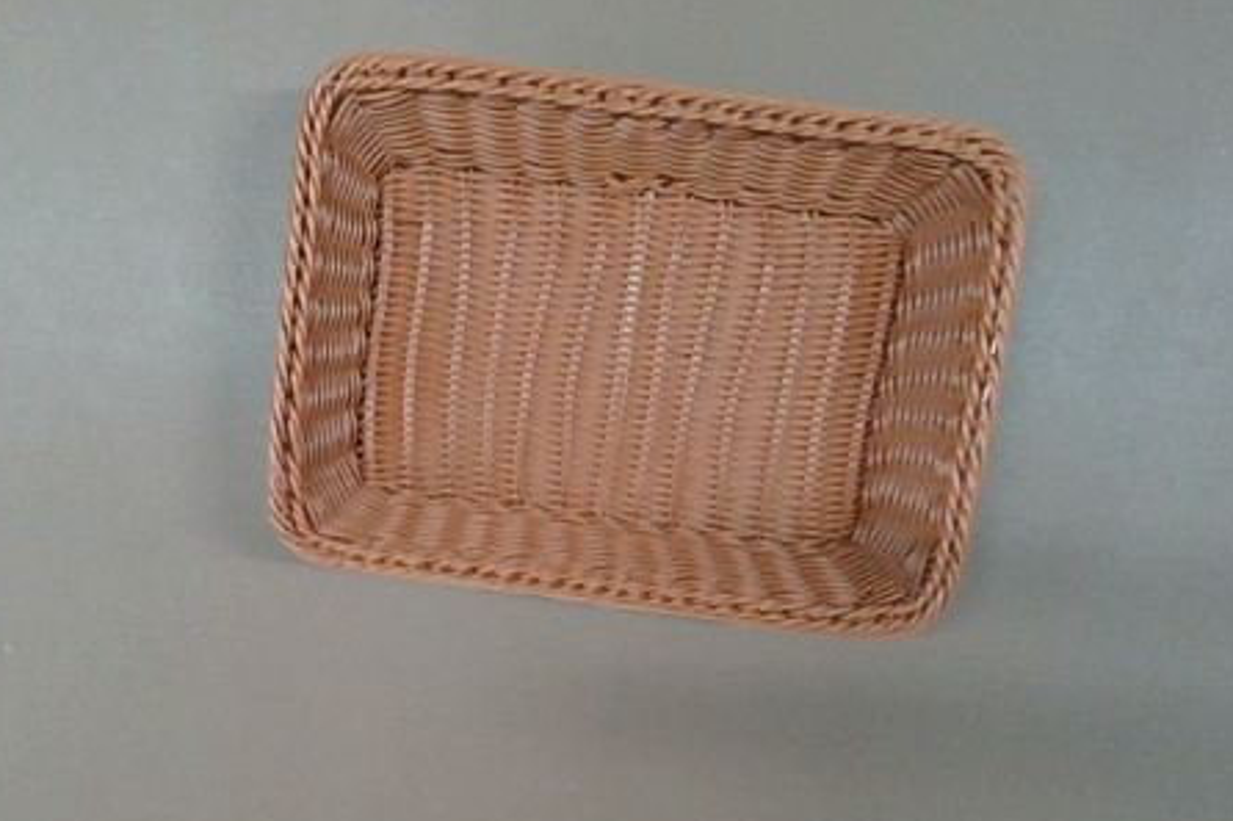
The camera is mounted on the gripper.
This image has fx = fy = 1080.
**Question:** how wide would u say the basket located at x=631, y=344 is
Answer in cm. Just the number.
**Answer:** 24.6

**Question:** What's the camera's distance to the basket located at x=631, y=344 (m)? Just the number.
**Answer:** 0.572

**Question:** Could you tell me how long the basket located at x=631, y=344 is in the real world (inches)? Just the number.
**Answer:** 13.6

